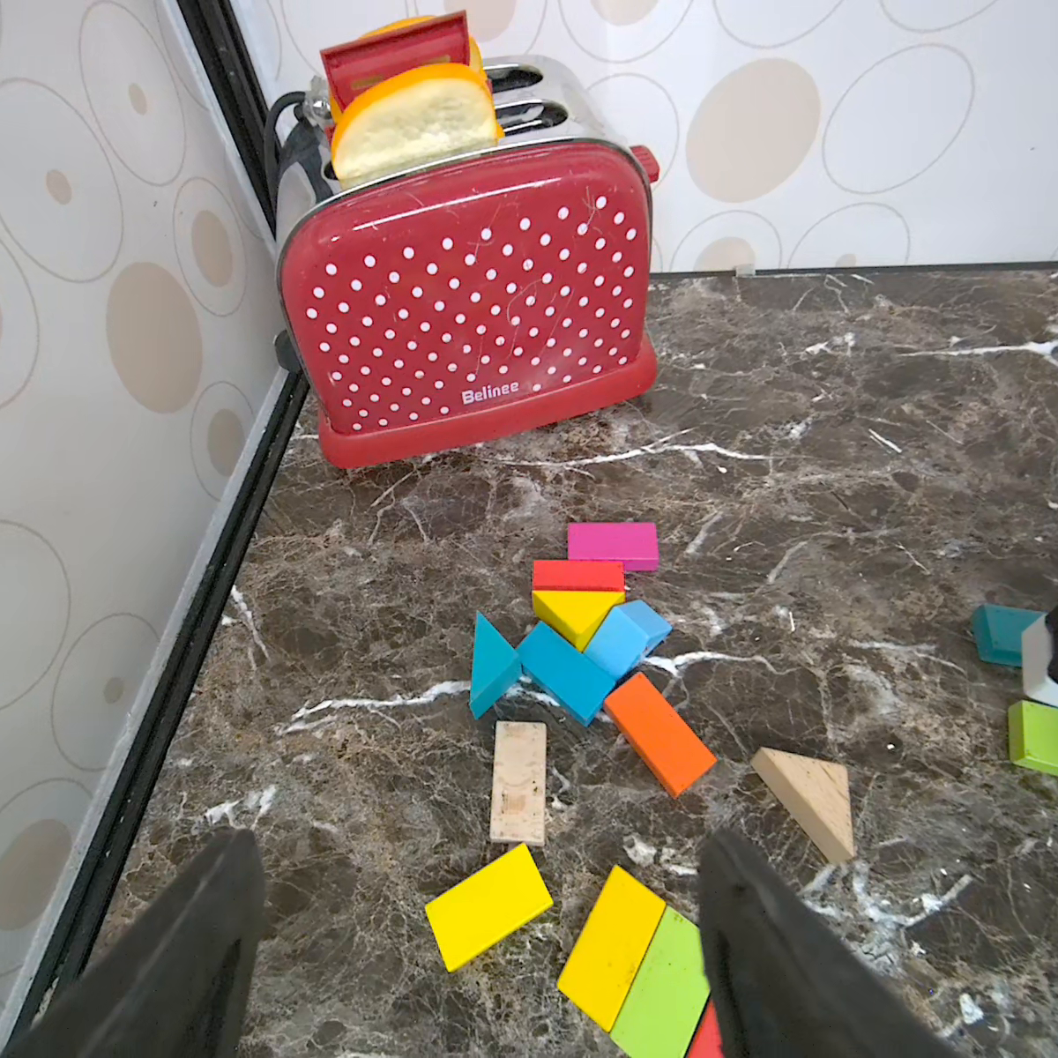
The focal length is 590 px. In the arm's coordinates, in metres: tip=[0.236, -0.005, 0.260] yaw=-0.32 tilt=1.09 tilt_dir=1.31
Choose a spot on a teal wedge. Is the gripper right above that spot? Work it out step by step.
Teal wedge: pixel (494, 666)
Where the gripper would land: (533, 941)
Gap right in the image ≈ -0.014 m
Gap up in the image ≈ 0.128 m
Image right, in the arm's axes = (cos(yaw), sin(yaw)) = (cos(-0.32), sin(-0.32)) = (0.949, -0.315)
Image up, in the arm's axes = (-sin(yaw), cos(yaw)) = (0.315, 0.949)
Move = gap right × image right + gap up × image up = -0.014 × (0.949, -0.315) + 0.128 × (0.315, 0.949) = (0.027, 0.126) m
Target = tip + move = (0.236, -0.005) + (0.027, 0.126) = (0.263, 0.121) m
Distance to move = √(0.027² + 0.126²) = 0.129 m
Lined up (within 0.02 m)? 0.129 ≥ 0.02, so no
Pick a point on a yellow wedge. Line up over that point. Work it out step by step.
Yellow wedge: pixel (575, 616)
Where the gripper would land: (533, 941)
Gap right in the image ≈ 0.037 m
Gap up in the image ≈ 0.155 m
Image right, in the arm's axes = (cos(yaw), sin(yaw)) = (cos(-0.32), sin(-0.32)) = (0.949, -0.315)
Image up, in the arm's axes = (-sin(yaw), cos(yaw)) = (0.315, 0.949)
Move = gap right × image right + gap up × image up = 0.037 × (0.949, -0.315) + 0.155 × (0.315, 0.949) = (0.084, 0.135) m
Target = tip + move = (0.236, -0.005) + (0.084, 0.135) = (0.320, 0.130) m
Distance to move = √(0.084² + 0.135²) = 0.159 m
Lined up before the move (within 0.02 m)? 0.159 ≥ 0.02, so no
